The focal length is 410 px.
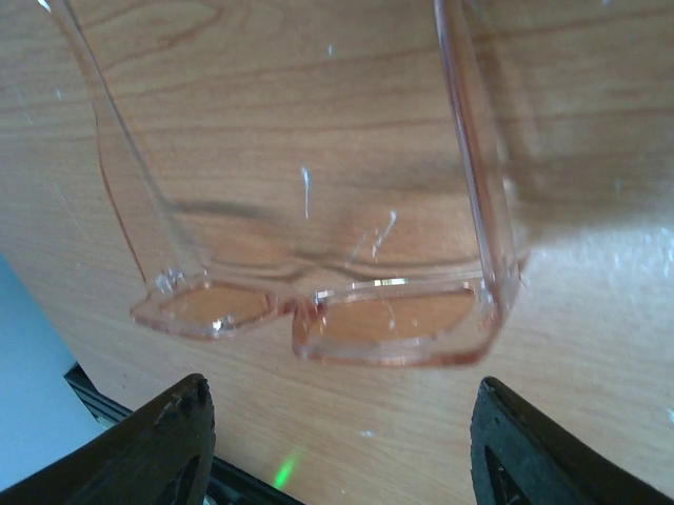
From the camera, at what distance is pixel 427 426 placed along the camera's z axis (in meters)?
0.179

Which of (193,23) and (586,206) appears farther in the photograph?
(193,23)

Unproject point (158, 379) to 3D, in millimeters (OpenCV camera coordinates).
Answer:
(-141, 102, 325)

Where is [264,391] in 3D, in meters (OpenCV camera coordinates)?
(-0.042, 0.083, 0.240)

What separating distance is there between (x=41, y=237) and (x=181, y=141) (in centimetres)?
20.0

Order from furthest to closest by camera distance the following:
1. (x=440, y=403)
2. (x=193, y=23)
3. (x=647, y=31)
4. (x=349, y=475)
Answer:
(x=349, y=475) > (x=440, y=403) > (x=193, y=23) > (x=647, y=31)

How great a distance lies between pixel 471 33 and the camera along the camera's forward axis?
0.090m

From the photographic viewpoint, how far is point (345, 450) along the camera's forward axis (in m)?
0.230

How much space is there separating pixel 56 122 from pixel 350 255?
0.161 metres

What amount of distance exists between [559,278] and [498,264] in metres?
0.016

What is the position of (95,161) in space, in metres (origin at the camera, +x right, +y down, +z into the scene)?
(-0.117, -0.043, 0.197)

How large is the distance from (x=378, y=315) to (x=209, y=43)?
0.345ft

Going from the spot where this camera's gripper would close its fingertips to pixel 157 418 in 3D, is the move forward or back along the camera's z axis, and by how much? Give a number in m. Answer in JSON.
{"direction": "back", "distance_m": 0.025}

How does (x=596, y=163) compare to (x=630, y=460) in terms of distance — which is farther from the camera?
(x=630, y=460)

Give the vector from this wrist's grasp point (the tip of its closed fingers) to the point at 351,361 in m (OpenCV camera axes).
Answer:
(0.005, 0.014, 0.078)

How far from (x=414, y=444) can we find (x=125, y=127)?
190 mm

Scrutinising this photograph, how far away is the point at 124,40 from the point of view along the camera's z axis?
14.4 cm

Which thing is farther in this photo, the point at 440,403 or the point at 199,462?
the point at 440,403

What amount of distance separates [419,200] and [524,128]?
34 mm

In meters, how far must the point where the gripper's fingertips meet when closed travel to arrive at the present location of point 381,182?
0.061

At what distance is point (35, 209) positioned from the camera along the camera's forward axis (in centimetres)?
26.7

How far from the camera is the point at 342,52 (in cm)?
10.7

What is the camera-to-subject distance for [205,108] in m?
0.142

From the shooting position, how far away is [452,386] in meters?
0.157

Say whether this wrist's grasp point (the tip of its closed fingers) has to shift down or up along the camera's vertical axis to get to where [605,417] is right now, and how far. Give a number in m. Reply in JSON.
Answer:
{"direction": "down", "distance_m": 0.020}

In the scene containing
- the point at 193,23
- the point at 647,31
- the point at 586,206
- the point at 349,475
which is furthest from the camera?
the point at 349,475

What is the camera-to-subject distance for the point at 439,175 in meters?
0.113
